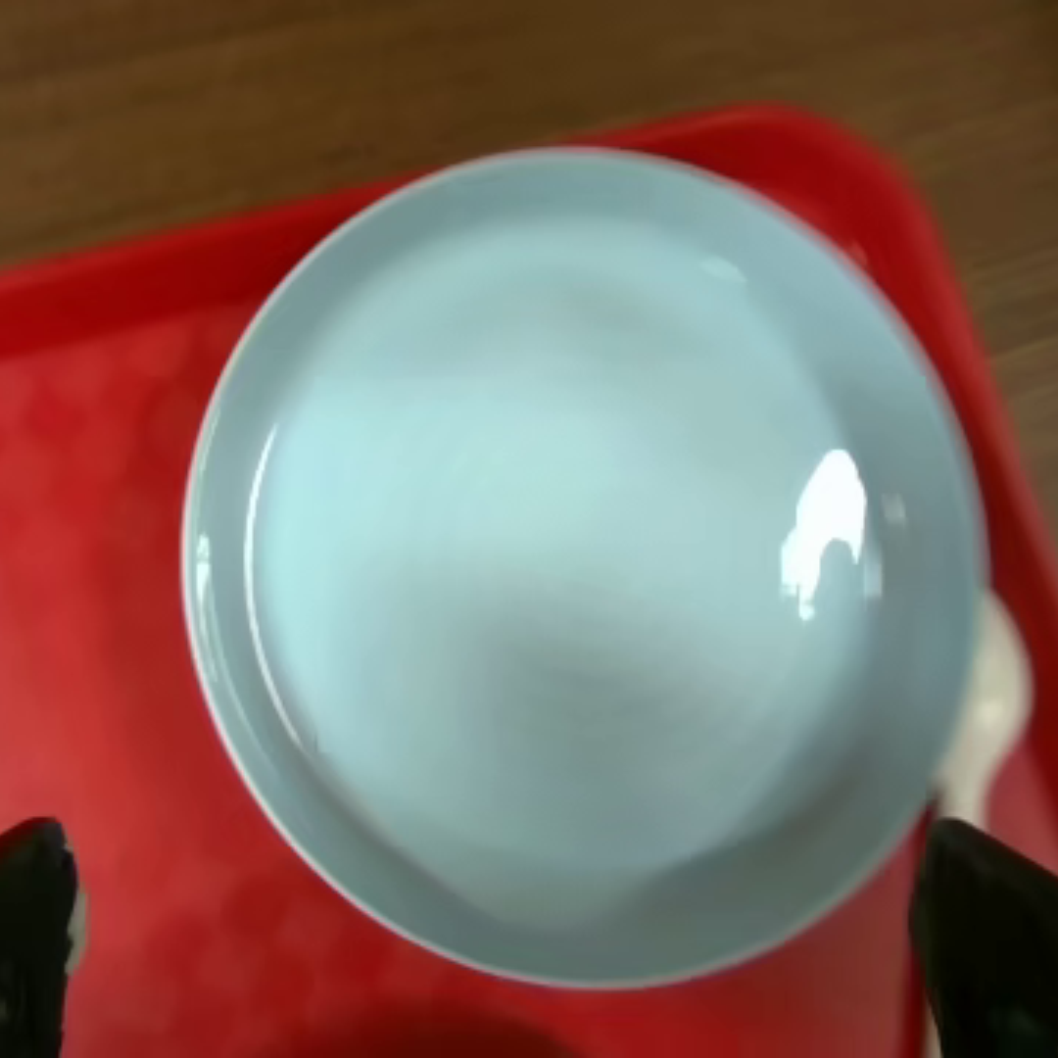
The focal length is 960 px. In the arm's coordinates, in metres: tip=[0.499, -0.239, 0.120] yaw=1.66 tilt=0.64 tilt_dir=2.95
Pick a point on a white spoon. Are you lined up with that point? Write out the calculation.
White spoon: pixel (994, 706)
Where the gripper would land if lowered straight down: (388, 763)
Gap right in the picture ~ 0.152 m
Gap up in the picture ~ 0.014 m
Picture right, in the arm's axes = (cos(yaw), sin(yaw)) = (cos(1.66), sin(1.66)) = (-0.089, 0.996)
Picture up, in the arm's axes = (-sin(yaw), cos(yaw)) = (-0.996, -0.089)
Move = gap right * picture right + gap up * picture up = 0.152 * (-0.089, 0.996) + 0.014 * (-0.996, -0.089) = (-0.027, 0.150) m
New position = tip + move = (0.499, -0.239) + (-0.027, 0.150) = (0.472, -0.089) m
Distance to move = sqrt((-0.027)**2 + 0.150**2) = 0.152 m
Lined up (within 0.02 m)? 0.152 >= 0.02, so no
